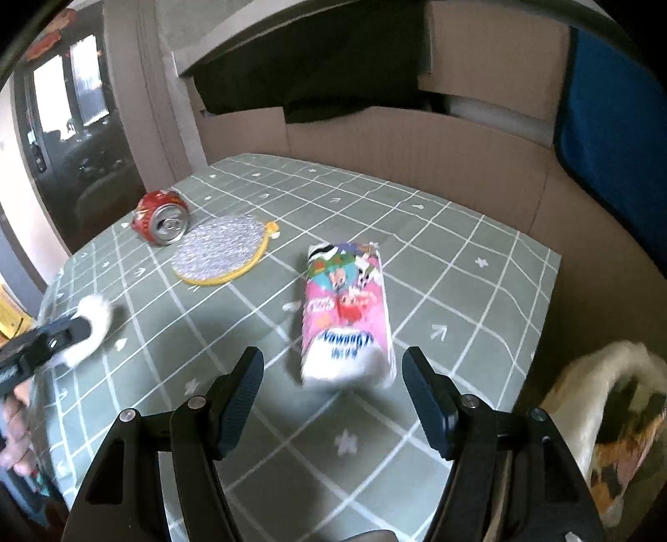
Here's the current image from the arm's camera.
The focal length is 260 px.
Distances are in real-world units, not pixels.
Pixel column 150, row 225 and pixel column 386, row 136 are 12.7 in apart.
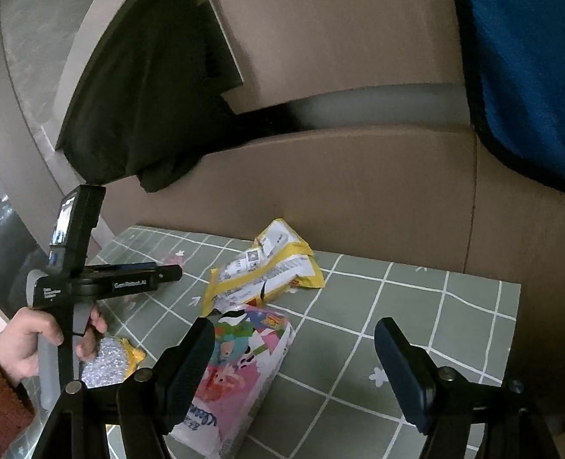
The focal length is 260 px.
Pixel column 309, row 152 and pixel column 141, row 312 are 9.6 in apart.
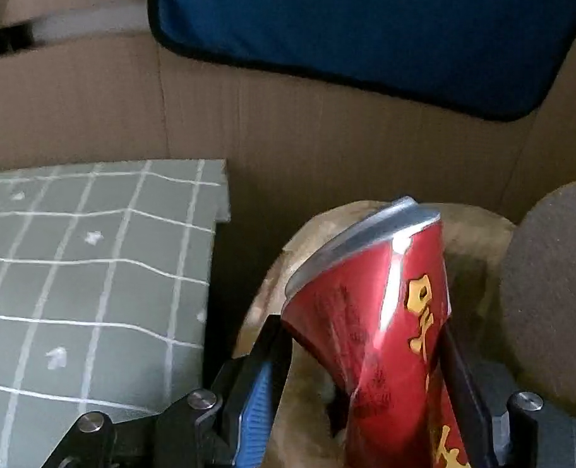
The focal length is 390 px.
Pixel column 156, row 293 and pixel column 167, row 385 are 2.5 in apart.
